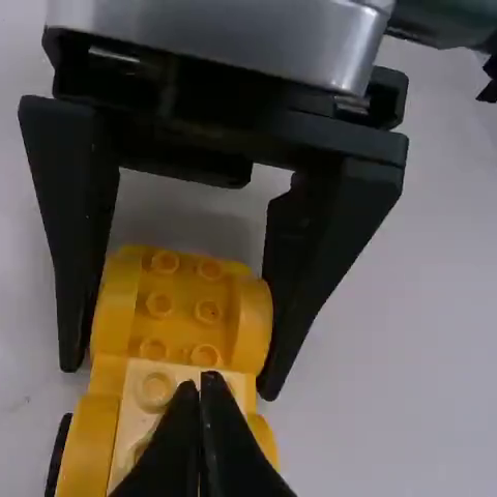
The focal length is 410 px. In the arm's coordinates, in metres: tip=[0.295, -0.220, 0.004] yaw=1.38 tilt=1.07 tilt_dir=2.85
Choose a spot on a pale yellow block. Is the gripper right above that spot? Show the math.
Pale yellow block: pixel (153, 386)
Where the gripper would land: (177, 436)
Offset right in the picture ≈ -0.011 m
Offset up in the picture ≈ 0.006 m
Picture right, in the arm's axes = (cos(yaw), sin(yaw)) = (cos(1.38), sin(1.38)) = (0.190, 0.982)
Picture up, in the arm's axes = (-sin(yaw), cos(yaw)) = (-0.982, 0.190)
Move = offset right * picture right + offset up * picture up = -0.011 * (0.190, 0.982) + 0.006 * (-0.982, 0.190) = (-0.008, -0.010) m
New position = tip + move = (0.295, -0.220) + (-0.008, -0.010) = (0.287, -0.230) m
Distance to move = sqrt((-0.008)^2 + (-0.010)^2) = 0.013 m
Lined up (within 0.02 m)? 0.013 < 0.02, so yes
